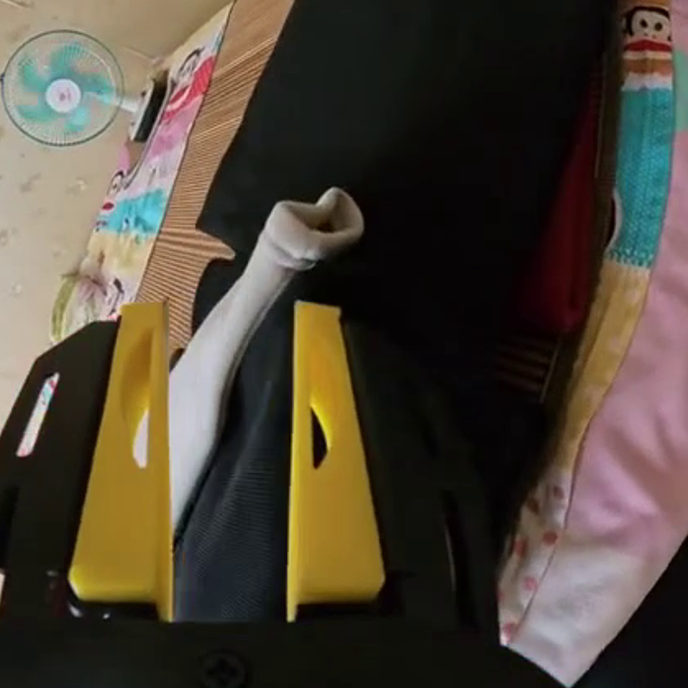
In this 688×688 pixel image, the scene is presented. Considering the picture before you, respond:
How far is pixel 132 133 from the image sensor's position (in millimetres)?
1332

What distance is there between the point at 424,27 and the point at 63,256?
63.21 inches

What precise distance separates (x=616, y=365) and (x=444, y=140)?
159 millimetres

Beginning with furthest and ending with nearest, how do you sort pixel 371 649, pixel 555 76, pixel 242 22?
1. pixel 242 22
2. pixel 555 76
3. pixel 371 649

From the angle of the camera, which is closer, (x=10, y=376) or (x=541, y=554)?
(x=541, y=554)

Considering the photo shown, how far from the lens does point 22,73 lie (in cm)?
99.9

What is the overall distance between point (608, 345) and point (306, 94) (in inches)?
11.91

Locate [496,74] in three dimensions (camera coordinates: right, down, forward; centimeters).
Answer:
(9.5, -14.9, 23.6)

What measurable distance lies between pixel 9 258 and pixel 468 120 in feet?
5.494

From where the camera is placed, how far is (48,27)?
46.84 inches

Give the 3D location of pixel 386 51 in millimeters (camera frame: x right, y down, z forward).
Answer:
(40, -205, 292)

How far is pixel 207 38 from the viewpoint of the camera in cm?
101.4

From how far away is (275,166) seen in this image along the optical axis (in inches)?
14.90

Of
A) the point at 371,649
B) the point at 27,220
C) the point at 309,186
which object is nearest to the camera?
the point at 371,649

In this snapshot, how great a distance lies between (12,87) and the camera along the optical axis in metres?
1.003

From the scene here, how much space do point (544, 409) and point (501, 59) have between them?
0.661 feet

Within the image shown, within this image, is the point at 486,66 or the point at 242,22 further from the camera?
the point at 242,22

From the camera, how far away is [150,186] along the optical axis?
109.6 cm

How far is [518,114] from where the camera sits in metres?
0.231

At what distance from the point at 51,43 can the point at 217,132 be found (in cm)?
80.7

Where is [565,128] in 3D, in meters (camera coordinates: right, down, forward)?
(0.127, -0.112, 0.226)

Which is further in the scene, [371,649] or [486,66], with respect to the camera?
[486,66]

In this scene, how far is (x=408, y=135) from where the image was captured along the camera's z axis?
0.269 meters
